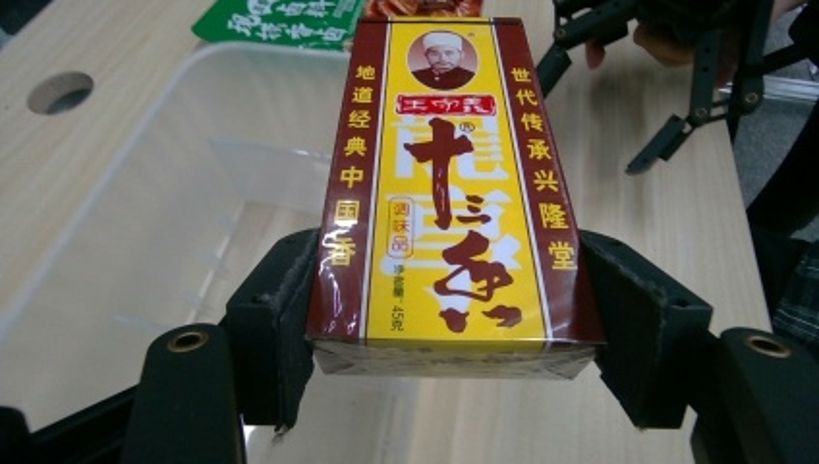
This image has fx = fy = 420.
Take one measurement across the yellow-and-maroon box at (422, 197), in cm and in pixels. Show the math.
True size ≈ 5.2 cm
Edge pixels: (327, 197), (568, 197)
Size in pixels = 568 - 327 = 241 px
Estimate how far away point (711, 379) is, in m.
0.065
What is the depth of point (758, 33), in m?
0.222
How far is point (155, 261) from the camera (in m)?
0.211
